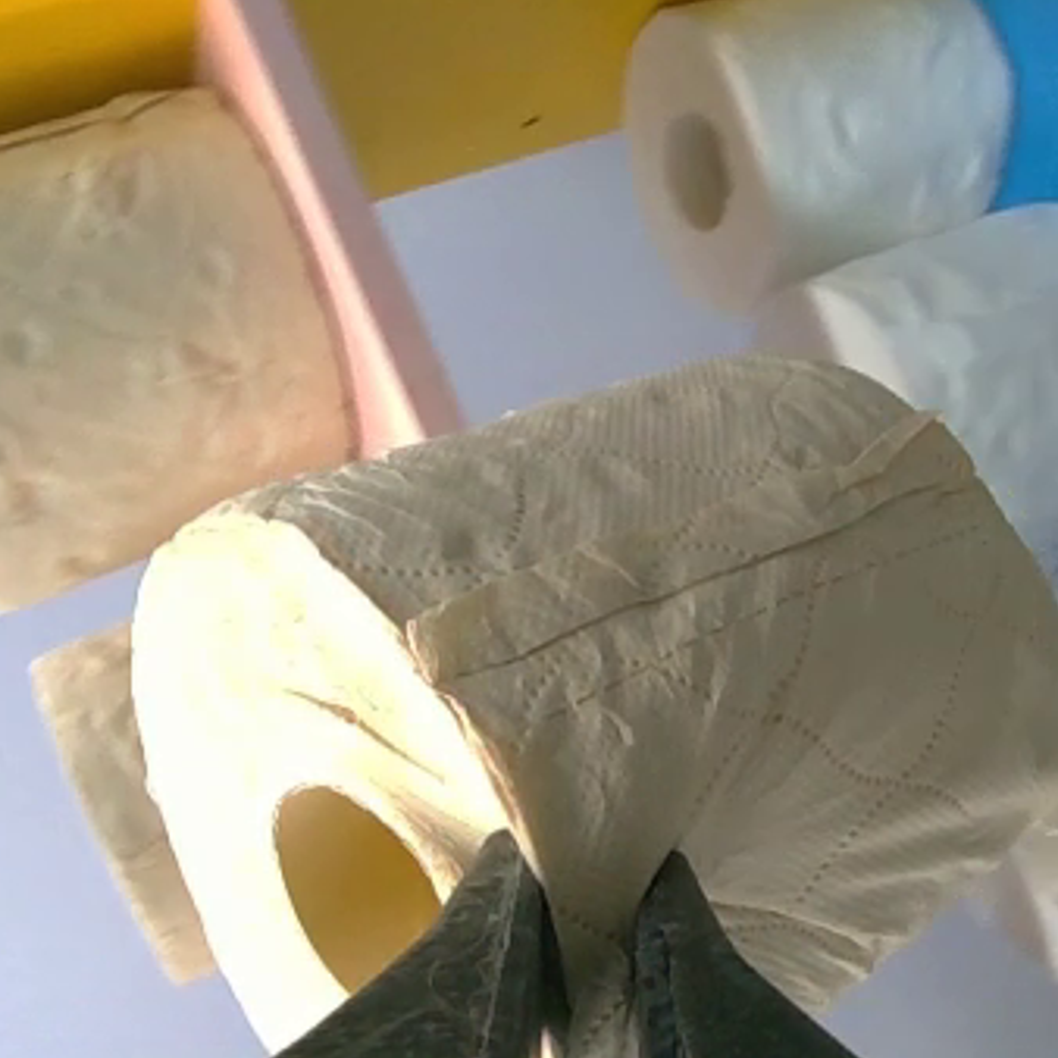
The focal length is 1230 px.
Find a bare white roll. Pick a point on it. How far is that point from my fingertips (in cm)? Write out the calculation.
Where the fingertips would meet: at (594, 861), depth ≈ 14.9 cm
Bare white roll: at (815, 120), depth ≈ 39.8 cm
Ahead = object depth - fingertip depth = 39.8 - 14.9 = 24.9 cm
Right of the fingertips ≈ 6.9 cm
Down from the fingertips ≈ -21.0 cm
Straight-line distance = √(ahead² + right² + down²) = √(24.9² + 6.9² + (-21.0)²) = 33.3 cm
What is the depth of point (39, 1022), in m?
0.663
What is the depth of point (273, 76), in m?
0.282
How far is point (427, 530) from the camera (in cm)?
13.8
